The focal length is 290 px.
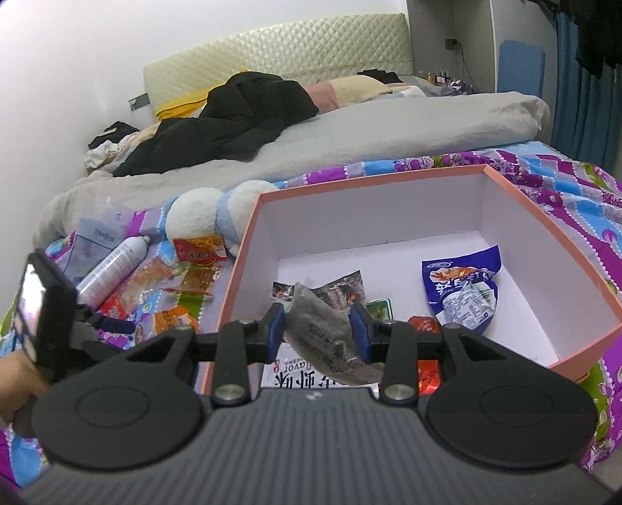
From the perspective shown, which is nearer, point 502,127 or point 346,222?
point 346,222

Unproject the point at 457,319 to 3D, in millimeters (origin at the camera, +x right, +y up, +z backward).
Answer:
(145, -82, -263)

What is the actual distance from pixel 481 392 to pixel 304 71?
1.940 meters

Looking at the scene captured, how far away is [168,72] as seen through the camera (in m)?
1.509

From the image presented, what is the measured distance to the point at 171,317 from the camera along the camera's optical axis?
1.206ft

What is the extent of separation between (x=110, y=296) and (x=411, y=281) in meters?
0.528

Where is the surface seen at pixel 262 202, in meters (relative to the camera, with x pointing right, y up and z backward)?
(-0.074, 0.051, -0.393)

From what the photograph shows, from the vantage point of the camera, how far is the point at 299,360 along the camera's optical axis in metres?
0.280

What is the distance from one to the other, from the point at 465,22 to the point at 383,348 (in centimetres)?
226.5

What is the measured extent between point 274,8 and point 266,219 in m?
1.834

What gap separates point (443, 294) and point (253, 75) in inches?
35.85

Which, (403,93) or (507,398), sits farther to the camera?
(403,93)

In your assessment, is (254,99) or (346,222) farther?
(254,99)

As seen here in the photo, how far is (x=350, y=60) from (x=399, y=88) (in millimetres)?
780

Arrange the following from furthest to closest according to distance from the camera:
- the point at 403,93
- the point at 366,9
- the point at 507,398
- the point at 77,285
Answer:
the point at 366,9
the point at 403,93
the point at 77,285
the point at 507,398

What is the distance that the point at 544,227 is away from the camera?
249mm

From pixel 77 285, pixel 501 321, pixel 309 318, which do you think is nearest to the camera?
pixel 309 318

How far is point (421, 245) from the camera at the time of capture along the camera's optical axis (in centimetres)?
42.3

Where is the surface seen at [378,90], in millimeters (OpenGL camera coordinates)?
(256, 612, -1058)

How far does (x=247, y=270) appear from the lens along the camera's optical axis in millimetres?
302

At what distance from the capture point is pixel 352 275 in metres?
0.351

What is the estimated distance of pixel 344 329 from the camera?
13.4 centimetres

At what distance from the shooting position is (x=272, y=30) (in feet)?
4.844
